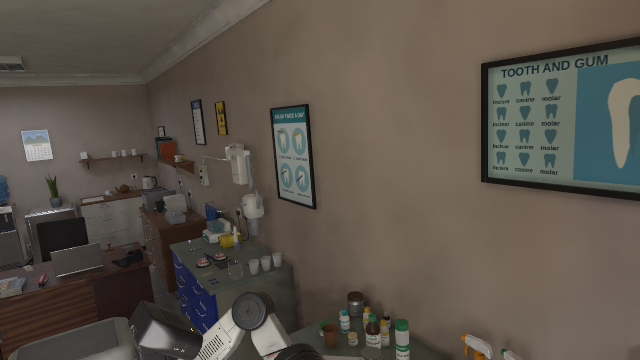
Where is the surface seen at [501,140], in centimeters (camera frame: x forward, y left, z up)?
(114.3, -55.1, 12.0)

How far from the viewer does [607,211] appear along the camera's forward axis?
0.947 m

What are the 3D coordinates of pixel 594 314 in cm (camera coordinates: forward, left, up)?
(100.9, -73.7, -36.1)

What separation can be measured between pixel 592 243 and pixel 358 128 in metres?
0.993

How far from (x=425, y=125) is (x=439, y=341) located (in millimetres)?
858

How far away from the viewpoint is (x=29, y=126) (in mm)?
5223

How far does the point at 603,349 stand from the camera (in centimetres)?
100.4

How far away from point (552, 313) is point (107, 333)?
5.214 ft

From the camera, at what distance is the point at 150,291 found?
318.6cm

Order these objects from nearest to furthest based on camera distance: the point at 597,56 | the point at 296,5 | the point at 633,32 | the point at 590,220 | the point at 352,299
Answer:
the point at 633,32 < the point at 597,56 < the point at 590,220 < the point at 352,299 < the point at 296,5

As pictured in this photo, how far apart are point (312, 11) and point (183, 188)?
11.828 ft

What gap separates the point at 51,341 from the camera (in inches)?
57.67

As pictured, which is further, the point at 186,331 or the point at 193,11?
the point at 193,11

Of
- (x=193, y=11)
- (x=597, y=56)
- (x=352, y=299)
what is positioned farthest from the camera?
(x=193, y=11)

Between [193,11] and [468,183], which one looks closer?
[468,183]

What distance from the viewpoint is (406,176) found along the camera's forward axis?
4.960ft

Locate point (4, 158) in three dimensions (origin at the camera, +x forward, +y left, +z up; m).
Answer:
(5.112, 4.289, 0.292)

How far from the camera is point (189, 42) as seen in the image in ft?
11.664

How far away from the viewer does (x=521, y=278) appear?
116.8 cm

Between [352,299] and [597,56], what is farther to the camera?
[352,299]

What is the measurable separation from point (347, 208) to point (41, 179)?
5.378m

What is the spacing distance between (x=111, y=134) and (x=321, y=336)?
539.0 cm

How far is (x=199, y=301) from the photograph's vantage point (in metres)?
2.545
